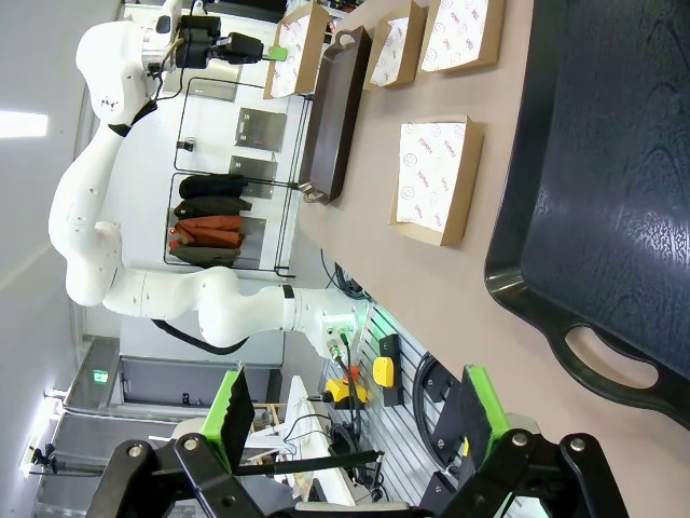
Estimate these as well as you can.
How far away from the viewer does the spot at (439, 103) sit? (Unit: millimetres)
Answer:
I'd say 480 millimetres.
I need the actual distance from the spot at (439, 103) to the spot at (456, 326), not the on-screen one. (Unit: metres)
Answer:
Straight line: 0.291 metres.
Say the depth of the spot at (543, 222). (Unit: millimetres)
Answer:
Roughly 307 millimetres.
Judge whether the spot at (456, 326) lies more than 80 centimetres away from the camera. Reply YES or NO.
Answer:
NO
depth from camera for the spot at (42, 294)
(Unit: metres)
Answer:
2.780 metres from the camera.
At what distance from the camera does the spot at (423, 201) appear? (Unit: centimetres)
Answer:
Roughly 48.8 centimetres from the viewpoint.
